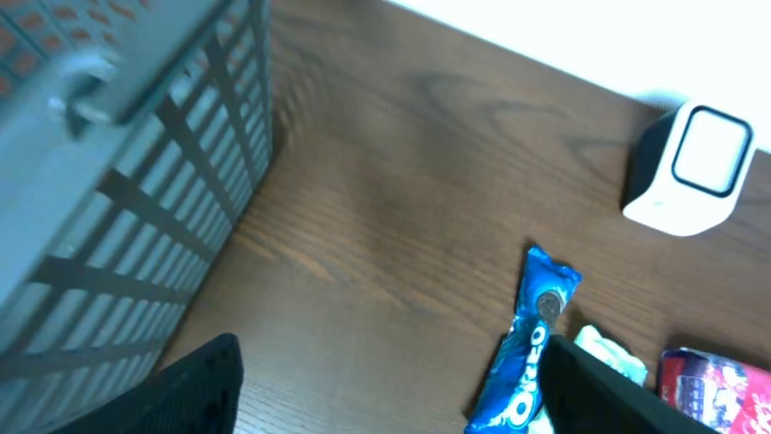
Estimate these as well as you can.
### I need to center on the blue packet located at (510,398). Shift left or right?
Right.

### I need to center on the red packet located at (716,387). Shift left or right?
Right.

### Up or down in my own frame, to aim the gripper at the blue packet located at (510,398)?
Down.

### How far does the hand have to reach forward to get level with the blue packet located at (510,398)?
Approx. 0.161 metres.

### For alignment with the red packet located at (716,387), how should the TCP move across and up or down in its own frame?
Right 0.291 metres, down 0.214 metres.

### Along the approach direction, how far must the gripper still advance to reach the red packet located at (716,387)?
Approx. 0.172 metres.

